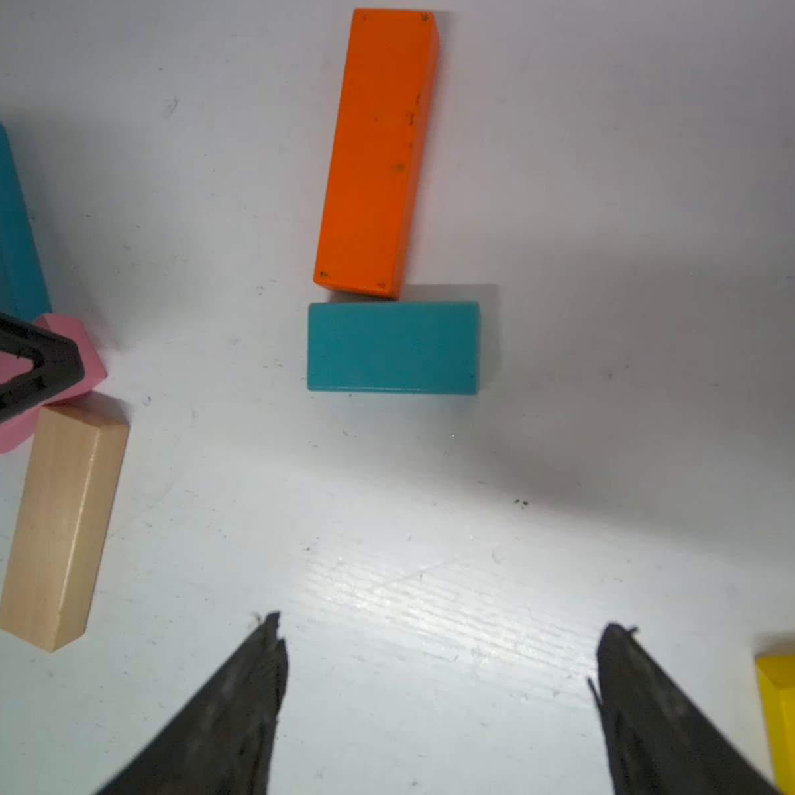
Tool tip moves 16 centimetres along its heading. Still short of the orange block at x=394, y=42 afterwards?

No.

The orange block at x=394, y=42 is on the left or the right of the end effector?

Left.

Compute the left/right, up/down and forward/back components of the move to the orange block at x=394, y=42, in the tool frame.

1.7 centimetres left; 12.0 centimetres up; 11.9 centimetres forward.

